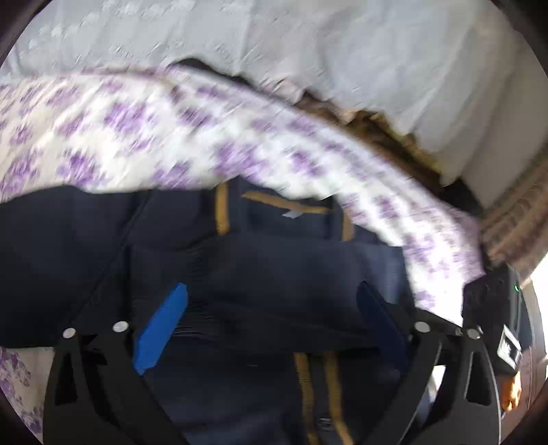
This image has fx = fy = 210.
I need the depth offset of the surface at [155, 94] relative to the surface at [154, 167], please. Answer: It's 4.1 cm deeper.
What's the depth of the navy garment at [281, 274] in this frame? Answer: Depth: 17.2 cm.
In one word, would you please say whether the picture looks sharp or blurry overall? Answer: Blurry
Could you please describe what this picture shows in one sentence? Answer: A black gripper is held over dark clothing with yellowish-brown stripes, which lies on a white fabric with a purple floral pattern.
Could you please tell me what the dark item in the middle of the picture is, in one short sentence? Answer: It is a dark navy garment with yellowish-brown trim.
